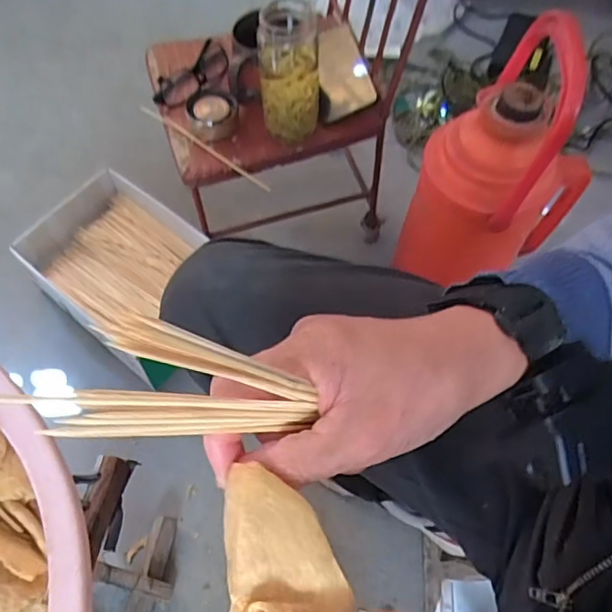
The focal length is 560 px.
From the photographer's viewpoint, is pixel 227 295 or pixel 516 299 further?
pixel 227 295

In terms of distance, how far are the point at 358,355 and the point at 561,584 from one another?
190mm

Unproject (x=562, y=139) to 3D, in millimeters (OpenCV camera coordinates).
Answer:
(244, -158, 584)

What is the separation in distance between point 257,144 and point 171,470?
445mm

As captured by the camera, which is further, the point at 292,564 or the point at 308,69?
the point at 308,69

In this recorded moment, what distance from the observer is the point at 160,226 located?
851 mm

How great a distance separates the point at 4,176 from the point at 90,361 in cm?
39.2

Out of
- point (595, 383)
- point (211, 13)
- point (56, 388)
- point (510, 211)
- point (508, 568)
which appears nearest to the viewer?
point (595, 383)

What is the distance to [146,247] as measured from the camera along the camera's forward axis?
83.9 cm

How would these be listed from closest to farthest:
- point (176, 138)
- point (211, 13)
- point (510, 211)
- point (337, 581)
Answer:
1. point (337, 581)
2. point (510, 211)
3. point (176, 138)
4. point (211, 13)

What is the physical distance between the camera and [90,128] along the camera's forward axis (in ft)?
3.277

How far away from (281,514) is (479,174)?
1.697ft

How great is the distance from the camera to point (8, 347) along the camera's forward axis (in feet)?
2.709

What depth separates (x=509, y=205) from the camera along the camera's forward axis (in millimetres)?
645

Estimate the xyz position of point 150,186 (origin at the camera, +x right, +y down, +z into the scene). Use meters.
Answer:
(-0.273, -0.207, 0.974)

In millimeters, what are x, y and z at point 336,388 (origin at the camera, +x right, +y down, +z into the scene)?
(12, 35, 238)

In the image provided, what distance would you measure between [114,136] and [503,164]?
694 millimetres

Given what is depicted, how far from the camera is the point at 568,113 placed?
57.0cm

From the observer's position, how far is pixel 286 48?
2.061 feet

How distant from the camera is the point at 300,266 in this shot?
425 mm

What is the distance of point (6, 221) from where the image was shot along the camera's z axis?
3.010 feet

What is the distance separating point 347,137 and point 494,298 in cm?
52.0
